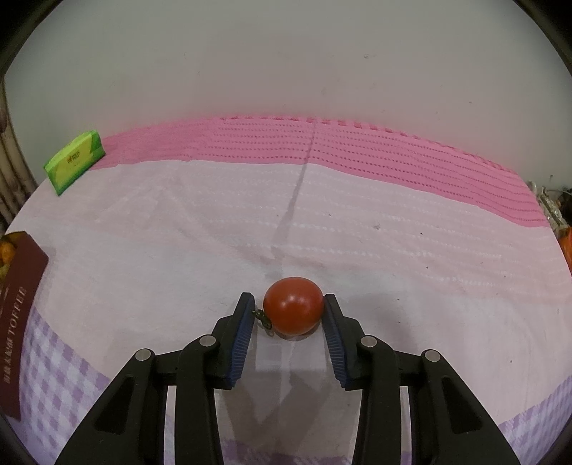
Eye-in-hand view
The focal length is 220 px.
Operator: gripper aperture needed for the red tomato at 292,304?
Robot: 2.8 cm
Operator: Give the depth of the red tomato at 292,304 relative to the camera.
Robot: 9.8 cm
